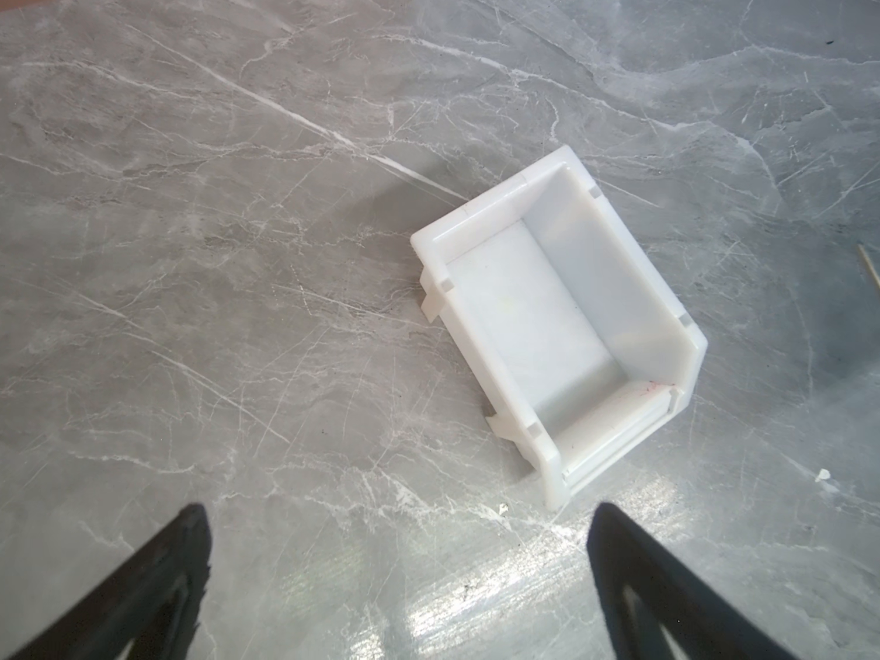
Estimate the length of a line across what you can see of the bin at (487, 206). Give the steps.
Physical size: about 18.6 cm
Edge pixels: (470, 200), (641, 442)
Apparent size = sqrt((641 - 470)^2 + (442 - 200)^2) = 296 px
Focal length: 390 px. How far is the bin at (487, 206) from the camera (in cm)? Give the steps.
Distance = focal length * physical size / apparent size = 390 * 18.6 / 296 = 24.5 cm
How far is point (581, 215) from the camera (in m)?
0.258
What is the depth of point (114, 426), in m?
0.275
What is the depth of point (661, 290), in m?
0.237
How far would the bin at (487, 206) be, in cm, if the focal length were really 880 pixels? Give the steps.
Distance = focal length * physical size / apparent size = 880 * 18.6 / 296 = 55.3 cm
